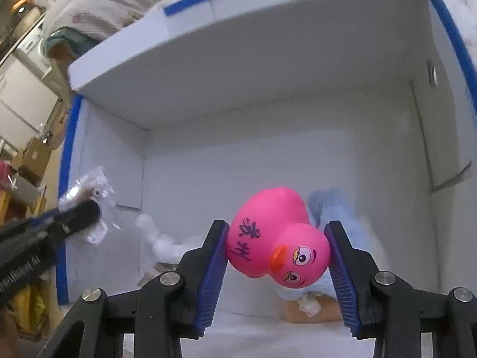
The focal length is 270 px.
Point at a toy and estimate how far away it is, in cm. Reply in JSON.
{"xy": [271, 236], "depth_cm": 9.9}
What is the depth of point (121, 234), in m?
0.259
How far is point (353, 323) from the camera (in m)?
0.067
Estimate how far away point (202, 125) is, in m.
0.295
